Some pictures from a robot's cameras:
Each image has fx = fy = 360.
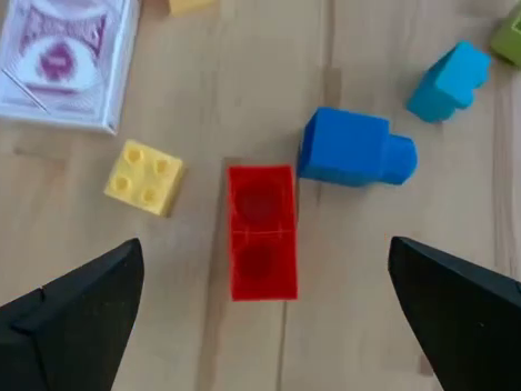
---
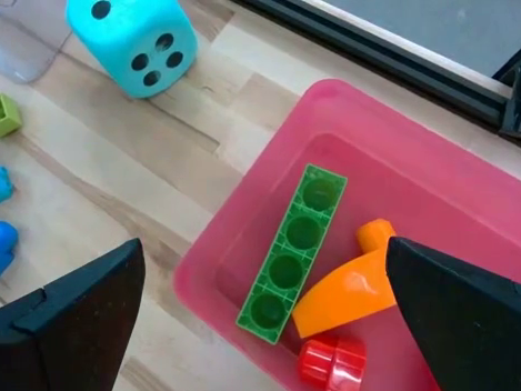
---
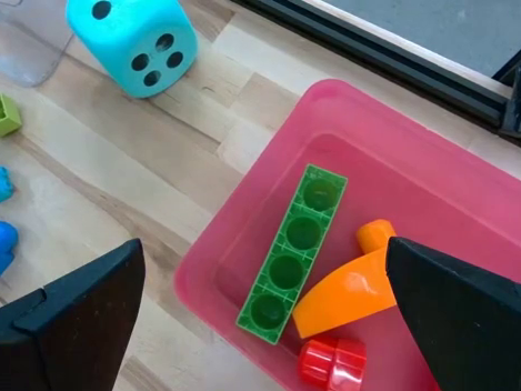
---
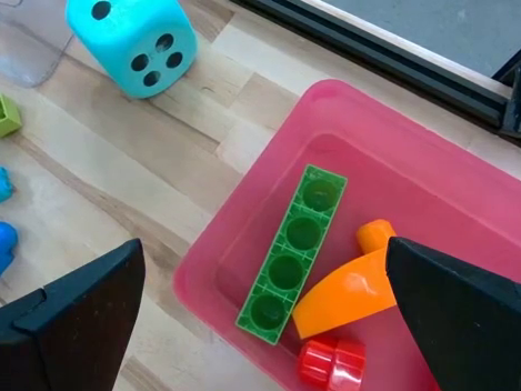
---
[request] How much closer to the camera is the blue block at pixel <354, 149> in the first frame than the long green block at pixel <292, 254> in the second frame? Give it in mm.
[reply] 73
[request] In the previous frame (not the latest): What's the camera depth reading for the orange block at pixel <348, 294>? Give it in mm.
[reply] 245
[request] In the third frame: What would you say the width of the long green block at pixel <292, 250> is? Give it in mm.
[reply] 31
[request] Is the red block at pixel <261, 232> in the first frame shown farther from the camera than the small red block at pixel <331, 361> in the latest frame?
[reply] No
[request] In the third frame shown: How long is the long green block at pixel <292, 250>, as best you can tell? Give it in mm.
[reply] 125
